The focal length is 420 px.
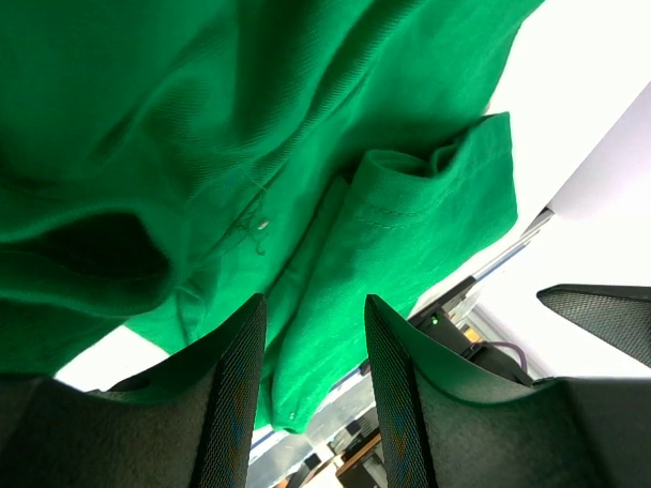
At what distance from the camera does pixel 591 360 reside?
0.74m

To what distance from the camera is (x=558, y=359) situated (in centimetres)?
79.0

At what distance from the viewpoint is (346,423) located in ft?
2.79

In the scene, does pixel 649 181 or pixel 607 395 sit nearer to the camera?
pixel 607 395

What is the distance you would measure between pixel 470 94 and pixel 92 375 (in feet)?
0.57

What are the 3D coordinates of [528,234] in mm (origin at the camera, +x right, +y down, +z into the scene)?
(321, -14, 664)

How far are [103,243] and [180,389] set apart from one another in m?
0.05

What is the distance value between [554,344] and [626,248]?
0.25 meters

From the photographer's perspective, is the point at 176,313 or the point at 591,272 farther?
the point at 591,272

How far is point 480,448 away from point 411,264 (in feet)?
0.41

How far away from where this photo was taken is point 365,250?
0.508 ft

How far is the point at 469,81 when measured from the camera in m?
0.14

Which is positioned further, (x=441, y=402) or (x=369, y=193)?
(x=369, y=193)

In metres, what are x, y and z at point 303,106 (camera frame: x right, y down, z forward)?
(-0.005, -0.031, 0.096)

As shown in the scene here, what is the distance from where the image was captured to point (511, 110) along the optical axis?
0.24 metres

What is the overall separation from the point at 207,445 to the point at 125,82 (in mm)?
60

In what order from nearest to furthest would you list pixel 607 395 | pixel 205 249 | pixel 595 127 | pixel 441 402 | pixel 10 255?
1. pixel 607 395
2. pixel 441 402
3. pixel 10 255
4. pixel 205 249
5. pixel 595 127

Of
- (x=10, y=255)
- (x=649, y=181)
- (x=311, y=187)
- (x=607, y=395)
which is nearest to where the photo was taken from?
(x=607, y=395)

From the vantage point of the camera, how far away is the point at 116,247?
9.7 cm

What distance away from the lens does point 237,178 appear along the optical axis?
0.12 m

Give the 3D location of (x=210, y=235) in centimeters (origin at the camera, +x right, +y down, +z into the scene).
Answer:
(-3.5, -0.2, 12.8)

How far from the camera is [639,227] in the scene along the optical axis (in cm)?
58.9

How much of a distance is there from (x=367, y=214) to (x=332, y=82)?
0.06 meters
